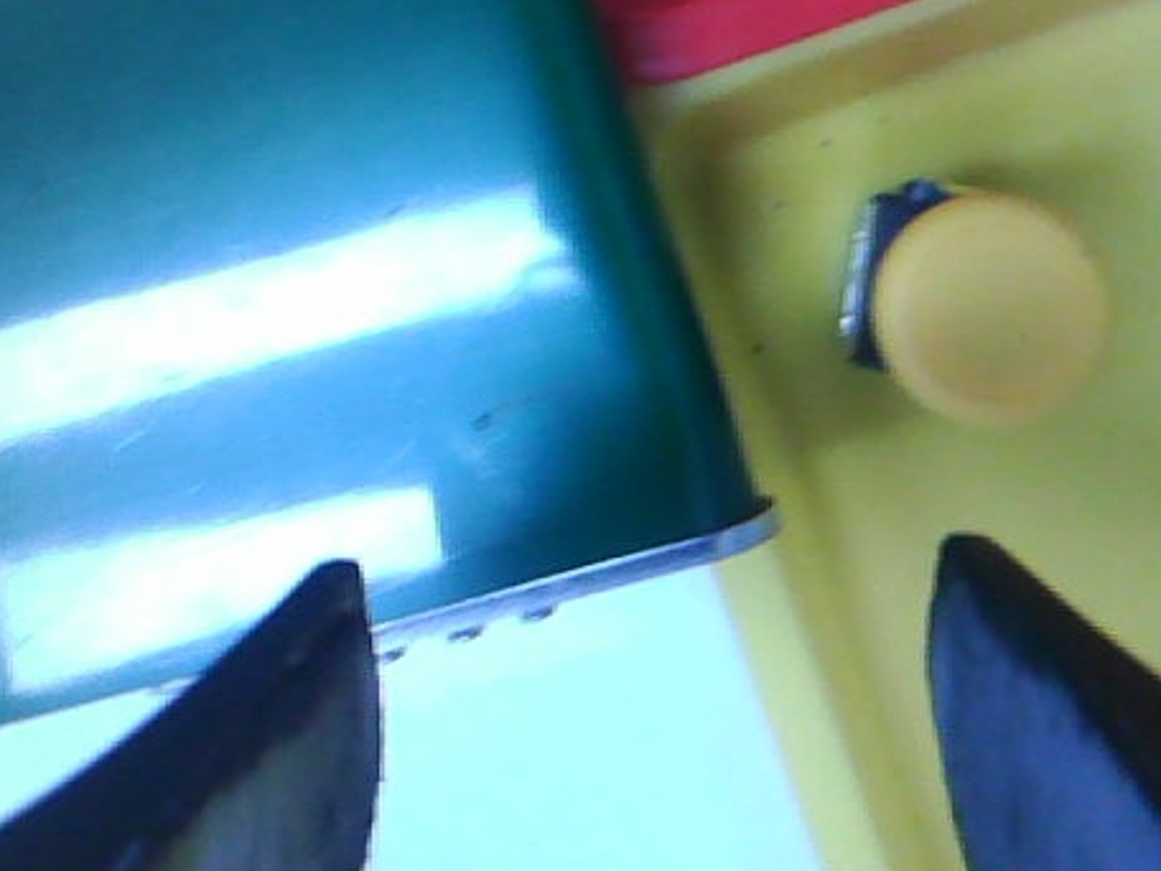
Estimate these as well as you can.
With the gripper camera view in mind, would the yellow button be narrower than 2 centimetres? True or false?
False.
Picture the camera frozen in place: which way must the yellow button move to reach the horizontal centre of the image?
Left.
